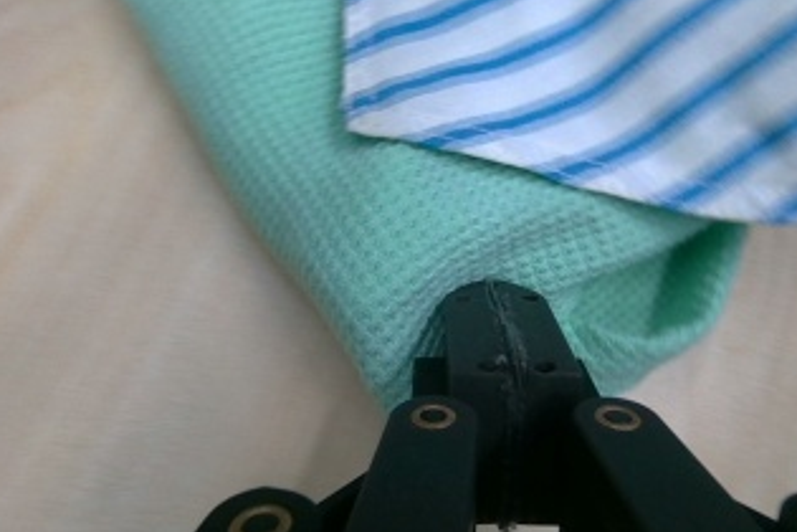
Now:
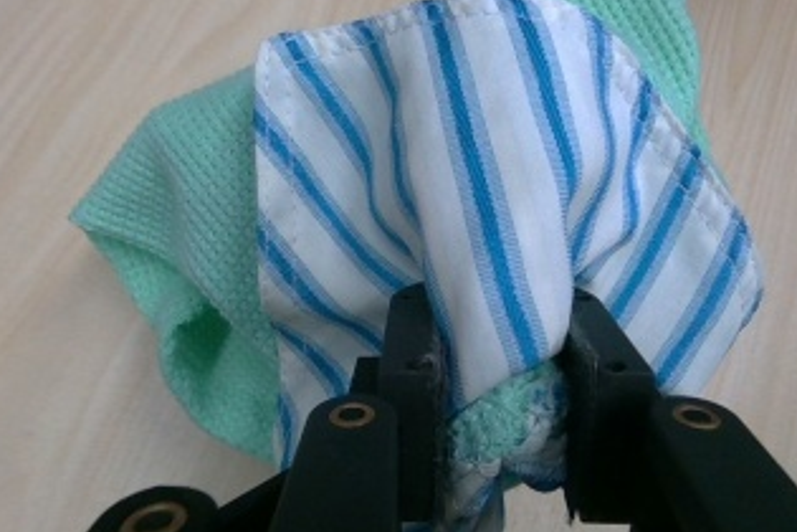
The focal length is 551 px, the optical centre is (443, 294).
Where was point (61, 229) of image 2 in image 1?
out of view
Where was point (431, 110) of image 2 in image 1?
out of view
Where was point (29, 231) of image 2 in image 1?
out of view
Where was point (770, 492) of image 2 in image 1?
on the gripper
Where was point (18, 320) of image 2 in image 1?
out of view
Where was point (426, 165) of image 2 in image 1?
out of view
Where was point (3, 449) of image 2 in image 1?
out of view
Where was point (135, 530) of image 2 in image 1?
on the gripper
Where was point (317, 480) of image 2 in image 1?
on the gripper
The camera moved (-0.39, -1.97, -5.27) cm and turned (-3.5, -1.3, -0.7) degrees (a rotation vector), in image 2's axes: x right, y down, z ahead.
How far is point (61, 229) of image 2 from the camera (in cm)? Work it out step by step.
Same point in image 1: out of view, so can't triangulate
Depth ≈ 16.7 cm
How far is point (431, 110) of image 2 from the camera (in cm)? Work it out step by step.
Same point in image 1: out of view, so can't triangulate
Depth ≈ 8.7 cm
